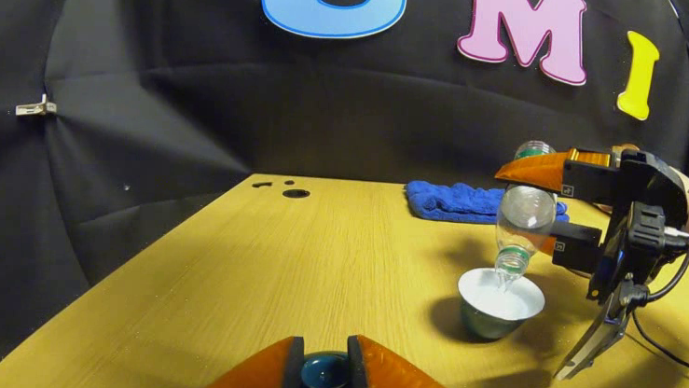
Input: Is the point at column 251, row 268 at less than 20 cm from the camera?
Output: no
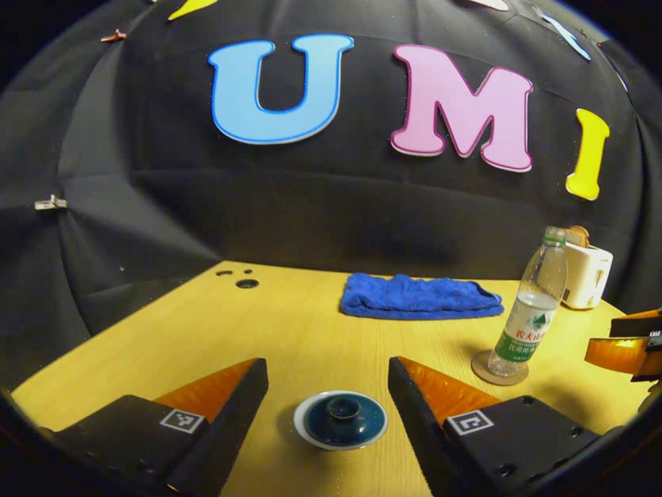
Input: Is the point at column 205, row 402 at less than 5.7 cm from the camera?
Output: no
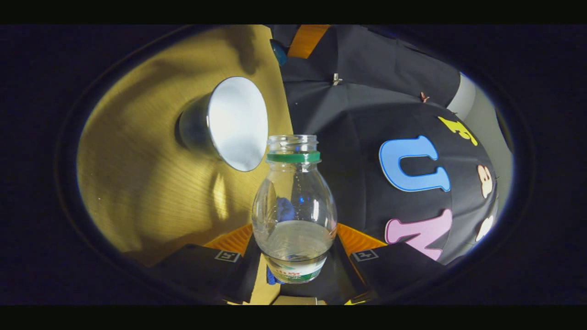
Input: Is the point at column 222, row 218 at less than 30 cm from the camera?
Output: yes
